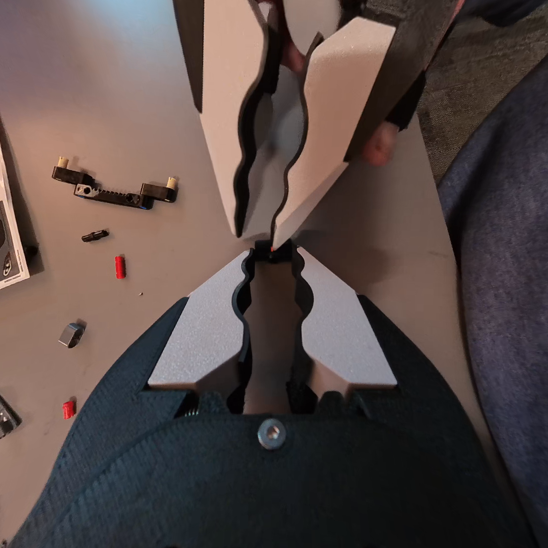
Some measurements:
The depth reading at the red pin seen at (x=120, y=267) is 6 inches.
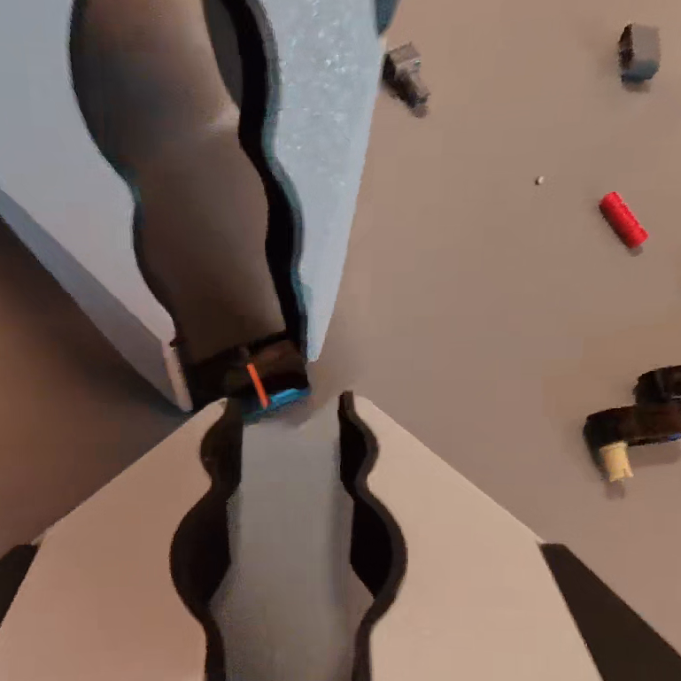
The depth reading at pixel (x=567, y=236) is 8 inches.
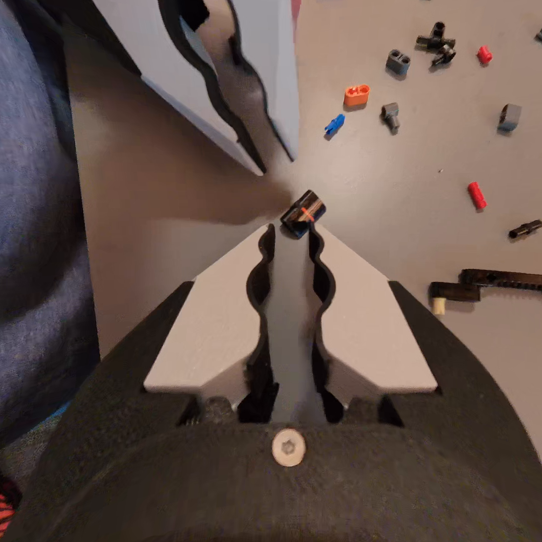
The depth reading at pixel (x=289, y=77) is 4 inches.
